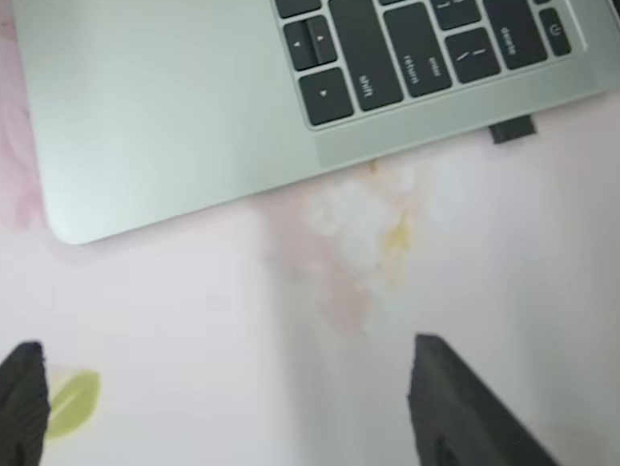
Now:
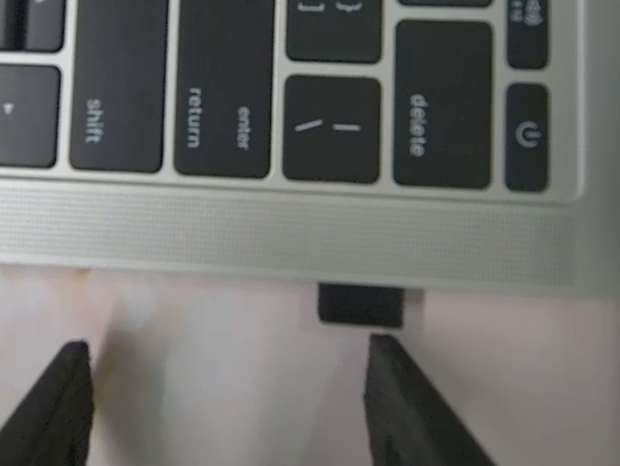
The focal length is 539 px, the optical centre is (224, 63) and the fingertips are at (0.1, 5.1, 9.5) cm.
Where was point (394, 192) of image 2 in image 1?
[509, 73]
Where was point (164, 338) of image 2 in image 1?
[423, 189]
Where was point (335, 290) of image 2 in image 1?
[499, 127]
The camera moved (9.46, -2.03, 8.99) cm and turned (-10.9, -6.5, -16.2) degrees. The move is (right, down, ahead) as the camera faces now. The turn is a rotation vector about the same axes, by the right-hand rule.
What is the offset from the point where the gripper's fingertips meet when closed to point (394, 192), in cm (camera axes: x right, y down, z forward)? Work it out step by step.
Same point in image 1: (509, 73)
Lens distortion: small
Corrected for the turn = (509, 73) rotated by (10.9, 6.5, 16.2) degrees = (591, 62)
Disparity in x = 591 - 394 = 197 px
Pixels from centre = 591 - 224 = 367 px
Depth = (focal length * move right - pixels from centre * move ahead) / disparity = (539 * 9.46 - 367 * 8.99) / 197 = (5098.94 - 3299.33) / 197 = 1799.61 / 197 = 9.1 cm
Right of the camera ~ 2.9 cm
Down from the camera ~ 2.0 cm
From the fingertips = (right, down, depth) - fingertips = (2.9, 2.0, 9.1) - (0.1, 5.1, 9.5) = (2.8, -3.1, -0.4) cm
Is that point where the fingertips would close? no
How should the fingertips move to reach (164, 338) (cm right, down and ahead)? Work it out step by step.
Same point in image 1: (423, 189)
Lens distortion: small
Corrected for the turn = (423, 189) rotated by (10.9, 6.5, 16.2) degrees = (456, 148)
Disparity in x = 456 - 164 = 292 px
Pixels from centre = 456 - 224 = 232 px
Depth = (focal length * move right - pixels from centre * move ahead) / disparity = (539 * 9.46 - 232 * 8.99) / 292 = (5098.94 - 2085.68) / 292 = 3013.26 / 292 = 10.3 cm
Right of the camera ~ -1.1 cm
Down from the camera ~ 4.9 cm
From the fingertips = (right, down, depth) - fingertips = (-1.1, 4.9, 10.3) - (0.1, 5.1, 9.5) = (-1.2, -0.2, 0.8) cm
Is that point where the fingertips would close? maybe
